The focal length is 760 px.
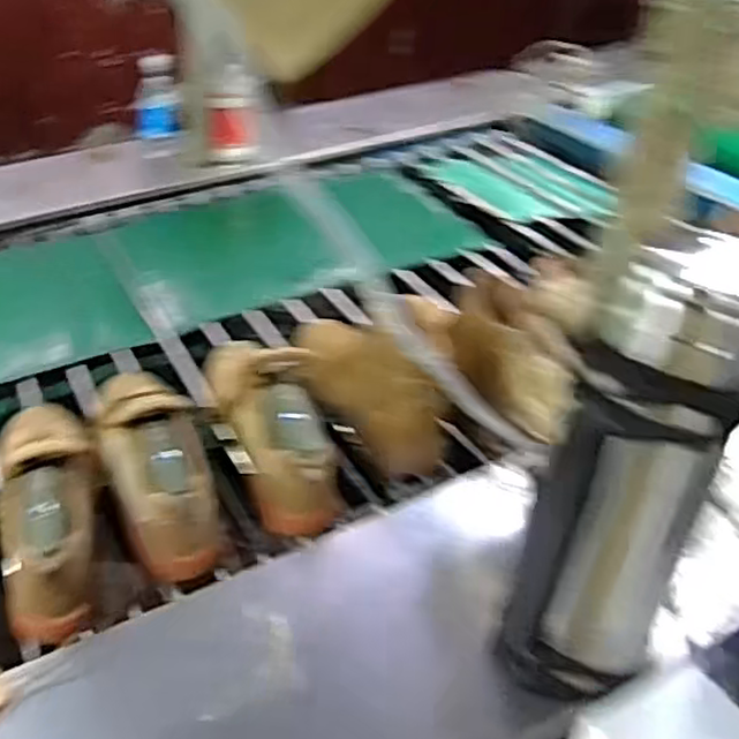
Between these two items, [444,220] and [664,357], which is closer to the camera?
[664,357]

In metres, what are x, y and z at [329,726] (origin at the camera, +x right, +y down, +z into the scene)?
(-0.043, 0.282, 0.687)

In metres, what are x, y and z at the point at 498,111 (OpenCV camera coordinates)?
(0.294, -0.621, 1.825)

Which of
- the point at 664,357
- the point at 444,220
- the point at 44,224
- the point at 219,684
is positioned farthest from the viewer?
the point at 444,220

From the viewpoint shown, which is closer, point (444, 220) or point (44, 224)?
point (44, 224)

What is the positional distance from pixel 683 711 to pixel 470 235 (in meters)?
0.987

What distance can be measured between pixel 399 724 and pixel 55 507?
13.79 inches

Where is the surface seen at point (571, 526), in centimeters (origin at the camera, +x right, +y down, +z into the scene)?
(14.2, 10.9, 64.9)

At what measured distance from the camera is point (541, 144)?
1.769m

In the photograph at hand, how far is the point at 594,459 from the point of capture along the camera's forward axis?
0.606 meters

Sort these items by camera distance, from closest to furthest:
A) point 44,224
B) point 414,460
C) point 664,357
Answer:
point 664,357
point 414,460
point 44,224

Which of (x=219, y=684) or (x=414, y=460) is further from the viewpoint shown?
(x=414, y=460)

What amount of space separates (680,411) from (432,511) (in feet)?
1.119

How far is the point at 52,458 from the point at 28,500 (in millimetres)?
49

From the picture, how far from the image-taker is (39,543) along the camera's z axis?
699 mm

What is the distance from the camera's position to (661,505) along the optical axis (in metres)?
0.632

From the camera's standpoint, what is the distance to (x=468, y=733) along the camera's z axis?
70.1 cm

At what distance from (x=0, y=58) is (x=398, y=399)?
6.751 ft

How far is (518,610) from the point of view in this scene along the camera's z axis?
0.716 metres

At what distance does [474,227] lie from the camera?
1467mm

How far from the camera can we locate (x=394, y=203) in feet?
5.008

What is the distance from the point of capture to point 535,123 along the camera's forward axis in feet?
5.918

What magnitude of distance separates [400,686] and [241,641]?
0.473ft
